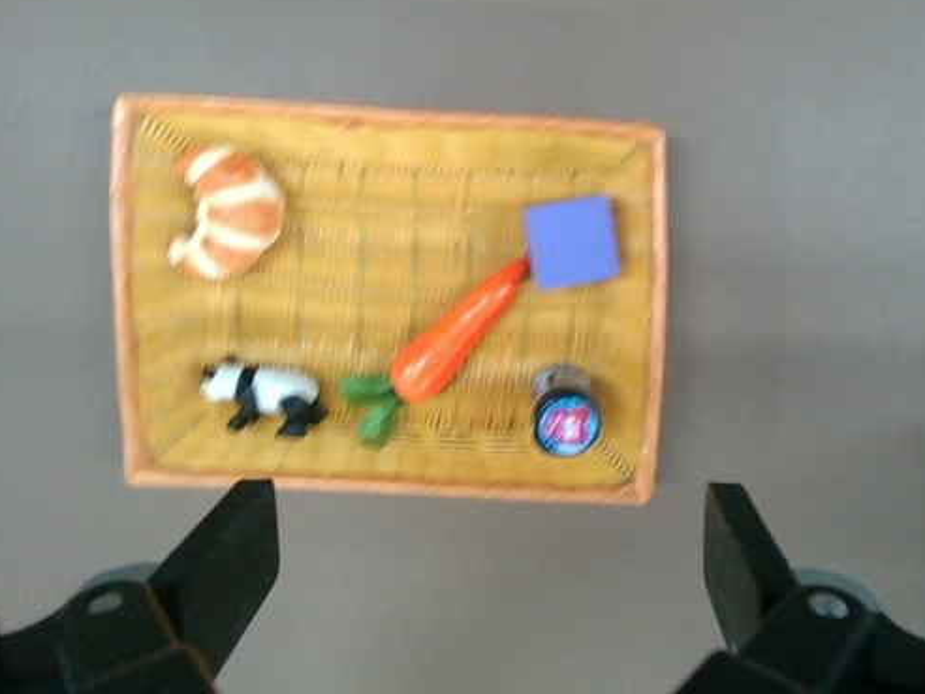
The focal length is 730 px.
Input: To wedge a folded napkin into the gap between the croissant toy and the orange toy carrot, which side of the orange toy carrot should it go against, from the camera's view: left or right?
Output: left
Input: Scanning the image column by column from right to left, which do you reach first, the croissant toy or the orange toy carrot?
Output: the orange toy carrot
